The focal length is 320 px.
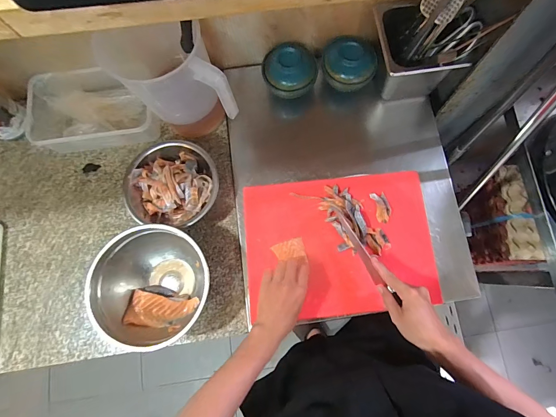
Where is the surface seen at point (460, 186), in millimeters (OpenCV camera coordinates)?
(845, -104, 1399)

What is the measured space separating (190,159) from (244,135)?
0.142 meters

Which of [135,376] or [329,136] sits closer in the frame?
[329,136]

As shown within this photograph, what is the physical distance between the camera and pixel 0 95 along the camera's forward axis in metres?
0.718

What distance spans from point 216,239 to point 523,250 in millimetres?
908

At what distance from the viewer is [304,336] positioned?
1.440 m

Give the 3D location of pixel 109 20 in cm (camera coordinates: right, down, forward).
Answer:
(-9.2, -10.4, 18.0)

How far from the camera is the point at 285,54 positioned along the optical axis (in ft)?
2.216

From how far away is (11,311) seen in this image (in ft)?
2.322

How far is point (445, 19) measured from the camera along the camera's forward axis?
1.814 ft

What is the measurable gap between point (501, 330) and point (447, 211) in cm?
120.8

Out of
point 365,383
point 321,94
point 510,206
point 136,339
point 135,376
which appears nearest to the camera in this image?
point 365,383

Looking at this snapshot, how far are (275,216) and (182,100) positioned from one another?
289mm

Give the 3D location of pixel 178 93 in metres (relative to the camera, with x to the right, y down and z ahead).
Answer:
(-0.183, -0.216, 0.601)

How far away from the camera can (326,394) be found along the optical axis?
1.429 feet

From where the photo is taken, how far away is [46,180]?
760mm

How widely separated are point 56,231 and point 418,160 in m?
0.818

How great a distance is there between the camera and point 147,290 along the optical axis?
0.664m

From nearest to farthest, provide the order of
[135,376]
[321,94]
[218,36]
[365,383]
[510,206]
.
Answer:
[365,383] < [218,36] < [321,94] < [510,206] < [135,376]

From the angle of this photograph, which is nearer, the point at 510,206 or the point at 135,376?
the point at 510,206

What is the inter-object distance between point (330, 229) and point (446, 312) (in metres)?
1.200

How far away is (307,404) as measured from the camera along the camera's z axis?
43.1 cm

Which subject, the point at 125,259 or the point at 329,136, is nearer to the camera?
the point at 125,259
